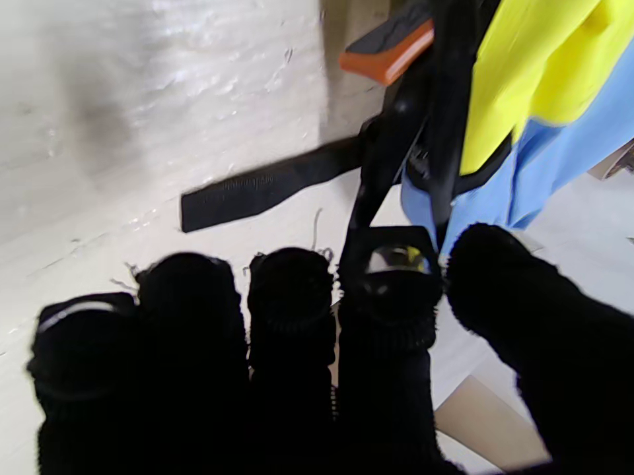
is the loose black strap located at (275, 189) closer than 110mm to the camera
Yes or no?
no
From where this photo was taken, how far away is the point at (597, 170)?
743mm
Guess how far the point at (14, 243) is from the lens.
118mm
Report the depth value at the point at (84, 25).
91mm
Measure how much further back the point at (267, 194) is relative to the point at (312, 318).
105mm
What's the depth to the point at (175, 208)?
157mm
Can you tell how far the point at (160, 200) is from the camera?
148mm
